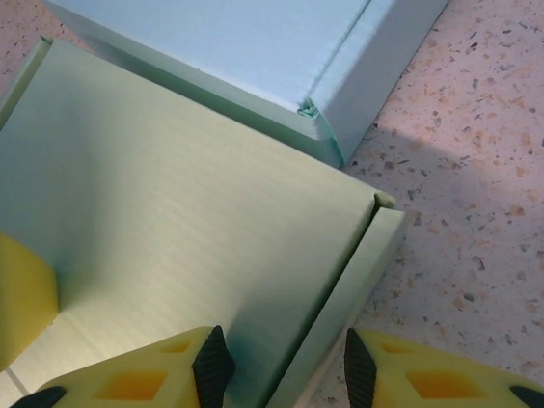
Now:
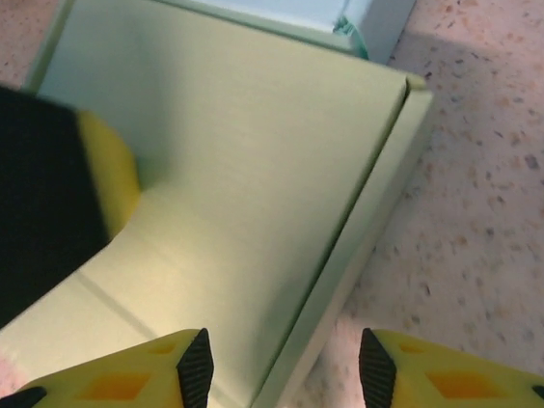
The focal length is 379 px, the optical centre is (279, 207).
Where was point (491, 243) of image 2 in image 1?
out of view
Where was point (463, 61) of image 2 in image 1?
[511, 31]
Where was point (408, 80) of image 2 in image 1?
moved
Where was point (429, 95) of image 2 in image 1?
moved
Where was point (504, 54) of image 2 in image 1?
out of view
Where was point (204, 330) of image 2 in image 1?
on the gripper
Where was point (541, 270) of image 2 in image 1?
out of view
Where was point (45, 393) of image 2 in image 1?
on the gripper
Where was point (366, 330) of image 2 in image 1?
on the gripper
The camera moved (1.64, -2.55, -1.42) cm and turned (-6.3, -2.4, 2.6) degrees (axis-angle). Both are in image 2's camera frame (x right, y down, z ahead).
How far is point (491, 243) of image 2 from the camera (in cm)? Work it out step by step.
Match in image 1: out of view, so can't triangulate
Depth by eye ≈ 11.9 cm
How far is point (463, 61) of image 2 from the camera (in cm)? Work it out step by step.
Match in image 1: (511, 31)
Lens distortion: small
Corrected for the turn = (511, 31) rotated by (6.3, 2.4, -2.6) degrees = (539, -41)
Parallax in y = -41 - 61 = -102 px
Pixels from centre = -41 - 207 = -248 px
Depth = (focal length * move down - pixels from centre * move ahead) / parallax = (379 * (-2.55) - (-248) * (-1.42)) / (-102) = (-966.45 - 352.16) / (-102) = -1318.61 / (-102) = 12.9 cm
